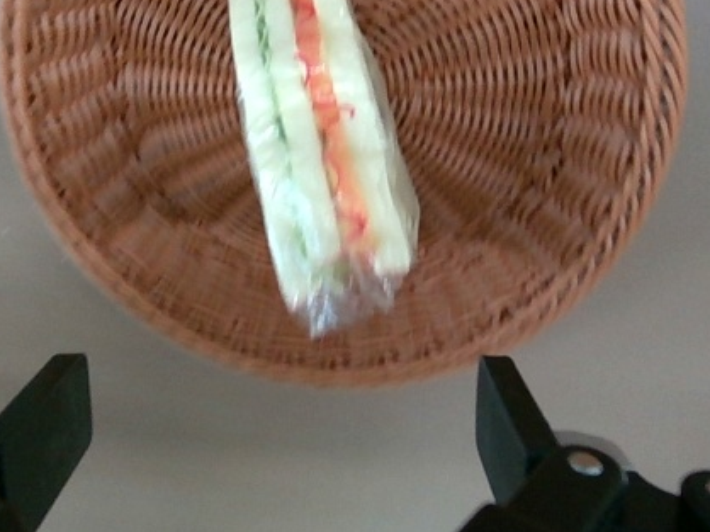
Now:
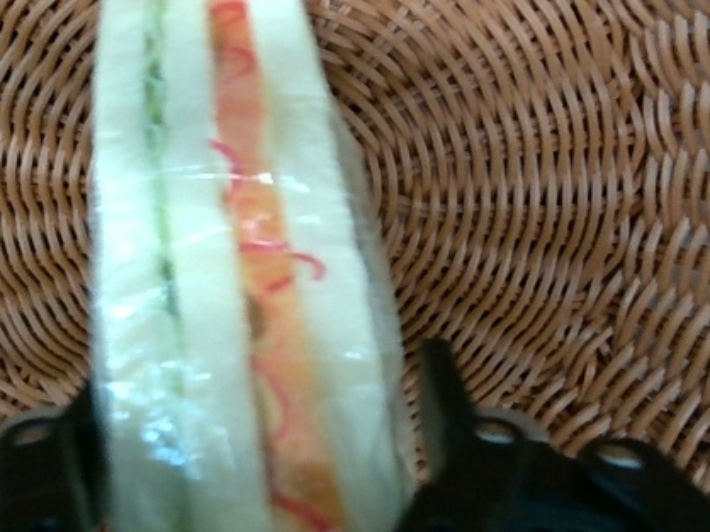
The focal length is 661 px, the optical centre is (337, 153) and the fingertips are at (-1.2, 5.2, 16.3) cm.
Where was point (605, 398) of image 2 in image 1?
[557, 194]
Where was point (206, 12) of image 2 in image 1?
out of view
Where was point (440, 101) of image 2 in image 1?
[433, 20]
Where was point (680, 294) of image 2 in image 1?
[593, 122]
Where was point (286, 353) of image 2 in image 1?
[338, 150]
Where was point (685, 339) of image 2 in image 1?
[596, 148]
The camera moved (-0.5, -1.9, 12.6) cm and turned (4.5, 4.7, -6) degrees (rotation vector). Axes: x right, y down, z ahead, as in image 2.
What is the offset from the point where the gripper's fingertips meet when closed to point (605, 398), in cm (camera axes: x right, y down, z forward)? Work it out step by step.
In image 1: (557, 194)
Lens distortion: small
With the camera's turn undone = (557, 194) rotated by (-4.5, -4.7, 6) degrees = (492, 265)
Parallax in y = 265 - 398 = -133 px
Pixels from centre = 265 - 153 = 112 px
Depth = (focal length · move down - pixels from centre · move ahead) / parallax = (661 · (-1.9) - 112 · 12.6) / (-133) = (-1255.9 - 1411.2) / (-133) = -2667.1 / (-133) = 20.1 cm
Right of the camera = (x - centre x) · depth / focal length = (605 - 337) · 20.1 / 661 = 8.1 cm
Down from the camera = (y - centre y) · depth / focal length = (398 - 153) · 20.1 / 661 = 7.5 cm
Offset = (right, down, depth) - fingertips = (8.1, 7.5, 20.1) - (-1.2, 5.2, 16.3) = (9.3, 2.3, 3.8) cm
If I closed now, would that point be between the fingertips? no
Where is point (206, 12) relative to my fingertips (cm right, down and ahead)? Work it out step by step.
In image 1: out of view, so can't triangulate
Estimated depth ≈ 14.4 cm
Right of the camera = (x - centre x) · depth / focal length = (206 - 337) · 14.4 / 661 = -2.9 cm
Down from the camera = (y - centre y) · depth / focal length = (12 - 153) · 14.4 / 661 = -3.1 cm
Offset = (right, down, depth) - fingertips = (-2.9, -3.1, 14.4) - (-1.2, 5.2, 16.3) = (-1.7, -8.3, -1.9) cm
If I closed now, would that point be between the fingertips? no
